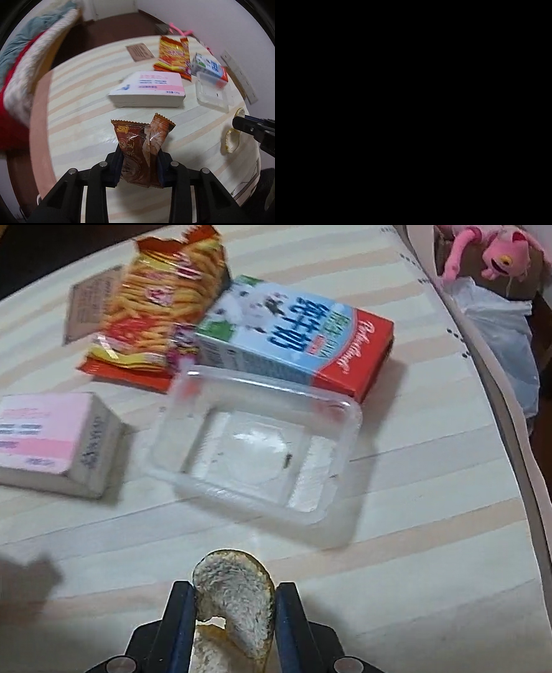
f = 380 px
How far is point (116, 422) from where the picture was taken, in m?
The depth is 0.200 meters.

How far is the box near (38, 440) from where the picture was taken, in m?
The depth is 0.171 meters.

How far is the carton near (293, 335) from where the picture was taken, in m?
The depth is 0.176 meters.

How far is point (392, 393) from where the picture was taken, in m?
The depth is 0.195 meters.

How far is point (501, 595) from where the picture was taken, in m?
The depth is 0.147 meters.

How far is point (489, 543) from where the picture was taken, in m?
The depth is 0.158 meters.

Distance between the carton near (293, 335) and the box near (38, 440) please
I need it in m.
Somewhere around 0.138 meters.

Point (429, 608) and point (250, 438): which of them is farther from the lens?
point (250, 438)

